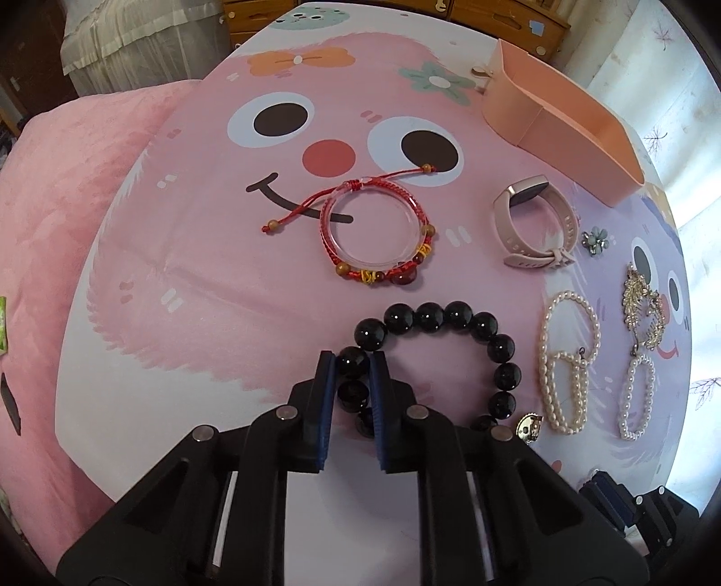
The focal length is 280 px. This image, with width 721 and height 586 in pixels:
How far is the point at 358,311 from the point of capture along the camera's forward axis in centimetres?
14.0

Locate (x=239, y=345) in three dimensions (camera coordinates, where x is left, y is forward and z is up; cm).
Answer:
(5.9, 13.3, -3.3)

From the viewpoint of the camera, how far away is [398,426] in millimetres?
70

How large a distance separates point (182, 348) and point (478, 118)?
27.7cm

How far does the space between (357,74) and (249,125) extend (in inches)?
4.36

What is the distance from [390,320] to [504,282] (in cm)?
7.6

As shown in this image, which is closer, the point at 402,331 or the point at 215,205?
the point at 402,331

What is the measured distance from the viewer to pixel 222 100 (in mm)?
188

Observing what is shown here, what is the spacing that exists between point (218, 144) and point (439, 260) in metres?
0.176

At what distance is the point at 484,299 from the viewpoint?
14.5cm

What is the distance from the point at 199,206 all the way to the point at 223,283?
0.194 feet

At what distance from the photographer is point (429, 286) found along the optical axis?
0.146 meters

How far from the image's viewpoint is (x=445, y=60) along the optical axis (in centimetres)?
22.2

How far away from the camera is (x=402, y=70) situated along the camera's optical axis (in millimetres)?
207

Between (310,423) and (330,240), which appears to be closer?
(310,423)

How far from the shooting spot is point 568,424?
123mm

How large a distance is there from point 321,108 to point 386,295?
153 millimetres

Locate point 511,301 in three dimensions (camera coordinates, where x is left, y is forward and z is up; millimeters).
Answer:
(-93, 145, -11)

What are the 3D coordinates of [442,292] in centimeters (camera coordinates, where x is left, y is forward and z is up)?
(-4.8, 14.5, -0.5)

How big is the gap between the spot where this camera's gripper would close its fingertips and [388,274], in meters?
0.044

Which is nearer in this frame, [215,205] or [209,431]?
[209,431]

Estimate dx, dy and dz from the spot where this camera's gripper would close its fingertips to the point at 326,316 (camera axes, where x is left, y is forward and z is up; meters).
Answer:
(0.014, 0.009, 0.018)

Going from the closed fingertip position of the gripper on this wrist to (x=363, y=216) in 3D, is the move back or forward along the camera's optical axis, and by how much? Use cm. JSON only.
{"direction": "forward", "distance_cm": 2.5}

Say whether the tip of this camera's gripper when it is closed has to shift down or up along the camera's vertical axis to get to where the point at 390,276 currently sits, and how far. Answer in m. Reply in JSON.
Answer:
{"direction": "up", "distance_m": 0.038}

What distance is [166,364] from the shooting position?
0.127 meters
